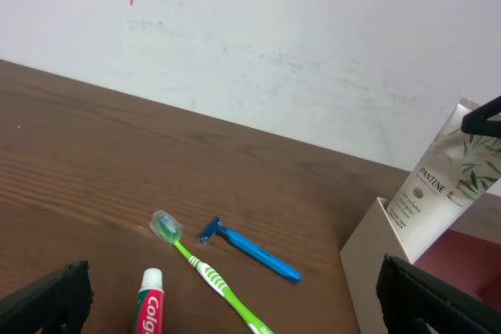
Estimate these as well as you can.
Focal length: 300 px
remaining end effector advance to the blue razor handle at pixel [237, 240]?
=> 0.188 meters
How far must I translate sideways so my jaws align with the red toothpaste tube at pixel [150, 295]?
=> 0.062 meters to the left
State the lateral offset of the toothbrush with respect to the gripper tips.
=> 0.066 meters to the left
